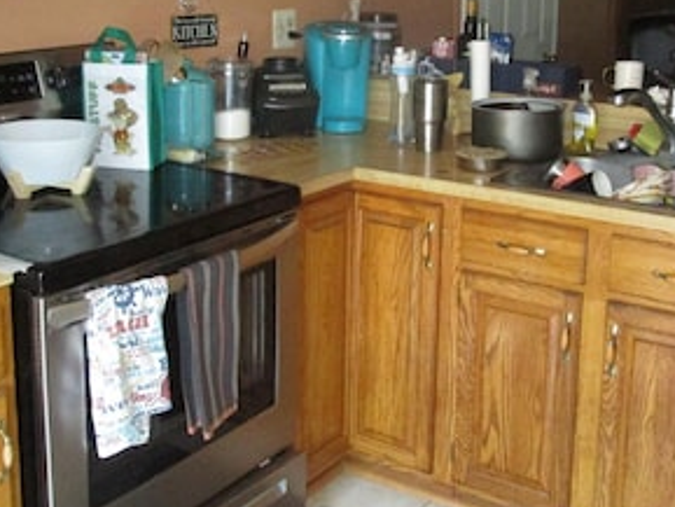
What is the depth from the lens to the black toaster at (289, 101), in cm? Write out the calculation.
Opposite edges: (284, 56), (284, 137)
Actual size parallel to the image plane: about 22.4 cm
Size in the image = 137 - 56 = 81 px
Focal length: about 1060 px
Distance = focal length * actual size / size in the image = 1060 * 22.4 / 81 = 293.1 cm
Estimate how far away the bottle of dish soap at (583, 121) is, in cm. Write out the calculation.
Opposite edges: (585, 79), (582, 154)
Actual size parallel to the image plane: about 20.1 cm
Size in the image = sqrt((585 - 582)^2 + (154 - 79)^2) = 75 px
Distance = focal length * actual size / size in the image = 1060 * 20.1 / 75 = 284.1 cm
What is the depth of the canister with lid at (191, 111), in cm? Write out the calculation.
Opposite edges: (189, 64), (188, 153)
Actual size parallel to the image plane: about 22.4 cm
Size in the image = sqrt((189 - 188)^2 + (153 - 64)^2) = 89 px
Distance = focal length * actual size / size in the image = 1060 * 22.4 / 89 = 266.8 cm
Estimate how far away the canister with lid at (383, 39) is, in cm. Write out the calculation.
Opposite edges: (372, 10), (387, 74)
Actual size parallel to the image plane: about 20.2 cm
Size in the image = sqrt((387 - 372)^2 + (74 - 10)^2) = 66 px
Distance = focal length * actual size / size in the image = 1060 * 20.2 / 66 = 324.4 cm
